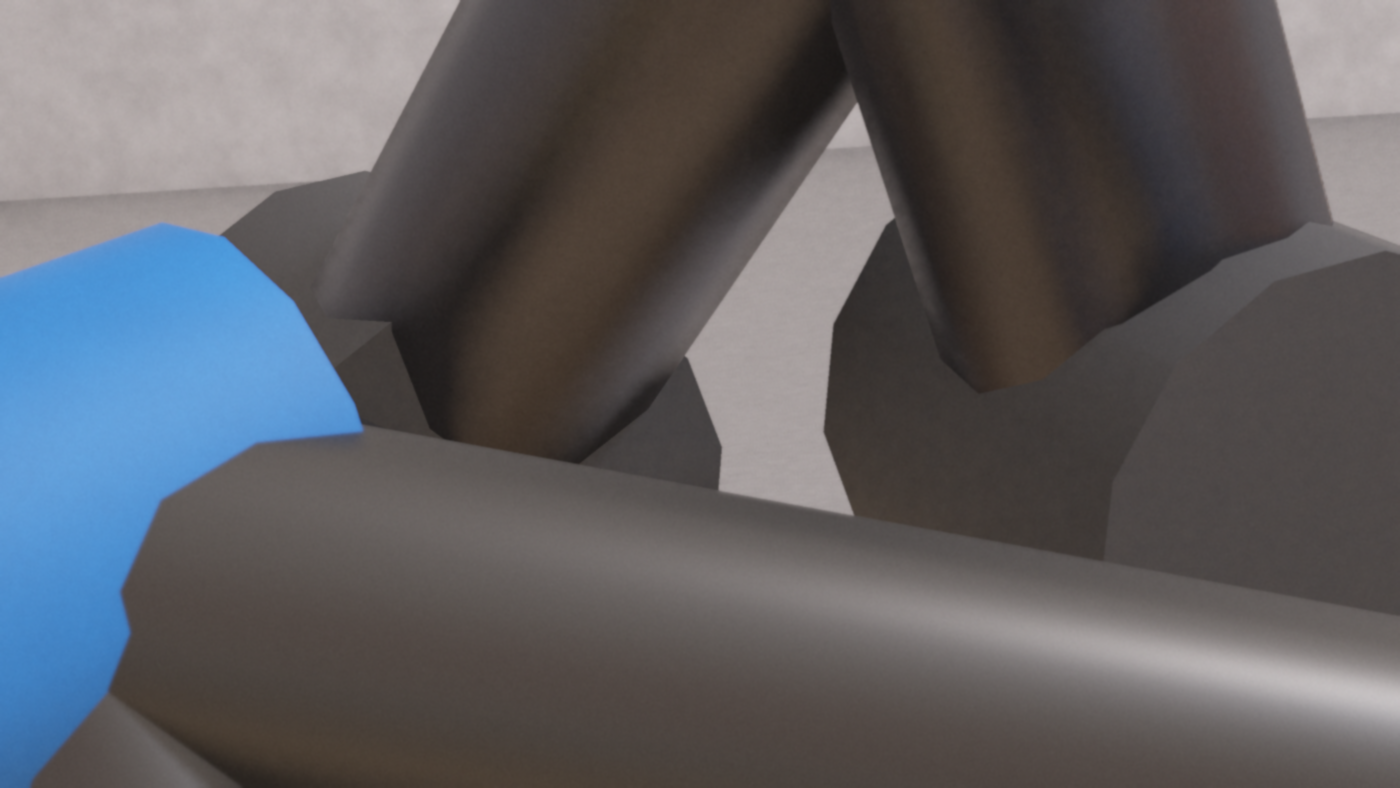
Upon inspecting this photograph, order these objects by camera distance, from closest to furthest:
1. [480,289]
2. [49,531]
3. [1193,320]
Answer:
[49,531], [1193,320], [480,289]

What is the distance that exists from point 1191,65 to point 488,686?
196mm

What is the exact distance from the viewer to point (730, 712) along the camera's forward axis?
356 mm

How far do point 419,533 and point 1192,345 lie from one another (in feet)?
0.574

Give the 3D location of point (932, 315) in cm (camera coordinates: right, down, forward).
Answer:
(4.2, -1.4, 54.0)

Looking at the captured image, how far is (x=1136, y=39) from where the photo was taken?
0.488m

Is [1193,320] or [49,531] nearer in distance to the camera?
[49,531]

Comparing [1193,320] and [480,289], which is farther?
[480,289]

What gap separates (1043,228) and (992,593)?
0.491 feet

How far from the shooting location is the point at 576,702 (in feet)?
1.168

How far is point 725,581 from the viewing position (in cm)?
36.2

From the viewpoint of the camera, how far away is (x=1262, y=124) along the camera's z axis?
506mm

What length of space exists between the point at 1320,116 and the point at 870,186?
62.9cm

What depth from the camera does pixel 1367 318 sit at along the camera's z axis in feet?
1.648

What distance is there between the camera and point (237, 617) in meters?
0.356

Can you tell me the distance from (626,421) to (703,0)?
0.421 ft

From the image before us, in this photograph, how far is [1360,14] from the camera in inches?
160.37

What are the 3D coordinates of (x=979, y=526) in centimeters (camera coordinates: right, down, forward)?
(5.0, 2.4, 53.2)

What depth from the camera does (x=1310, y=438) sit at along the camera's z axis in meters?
0.504

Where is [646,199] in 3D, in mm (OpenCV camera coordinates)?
(-10, -36, 551)

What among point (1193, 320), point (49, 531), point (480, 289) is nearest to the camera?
point (49, 531)
